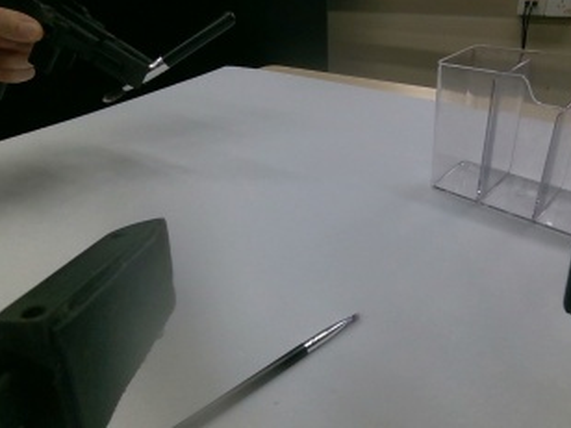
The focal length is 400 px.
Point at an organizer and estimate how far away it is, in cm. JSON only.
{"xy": [545, 115], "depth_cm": 24.0}
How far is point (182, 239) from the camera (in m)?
0.295
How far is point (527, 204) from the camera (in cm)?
27.6
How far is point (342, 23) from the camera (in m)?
1.745
